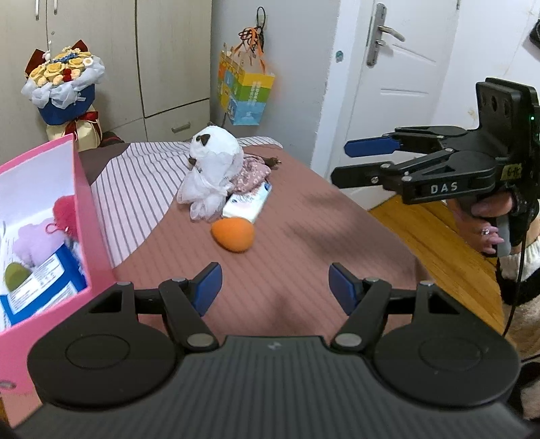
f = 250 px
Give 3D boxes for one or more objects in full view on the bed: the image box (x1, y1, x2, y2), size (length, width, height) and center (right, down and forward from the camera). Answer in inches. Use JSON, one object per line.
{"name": "orange toy", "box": [211, 217, 254, 253], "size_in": [1.9, 1.2, 1.2], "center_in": [-1.7, 0.8, 11.2]}

